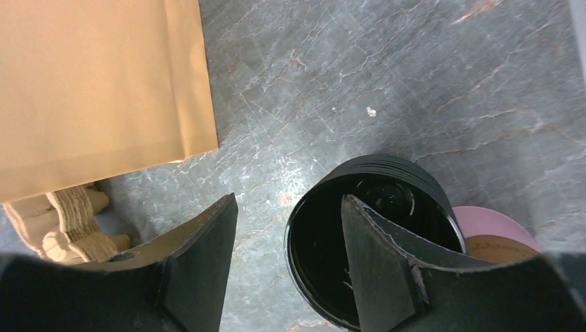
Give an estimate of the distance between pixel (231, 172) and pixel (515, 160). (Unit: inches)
10.6
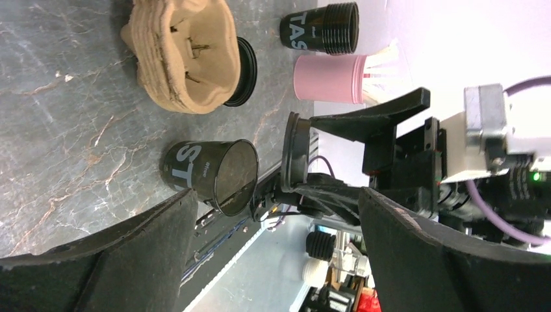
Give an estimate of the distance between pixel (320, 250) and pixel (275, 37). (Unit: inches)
25.5
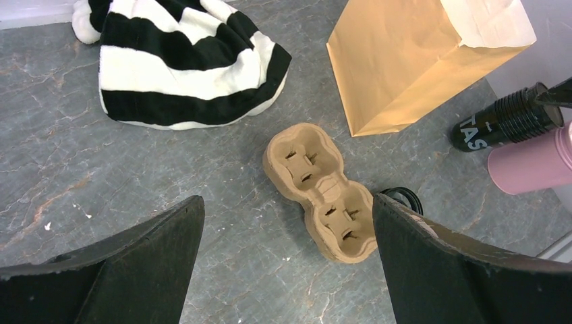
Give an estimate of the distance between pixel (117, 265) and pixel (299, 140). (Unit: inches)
15.5
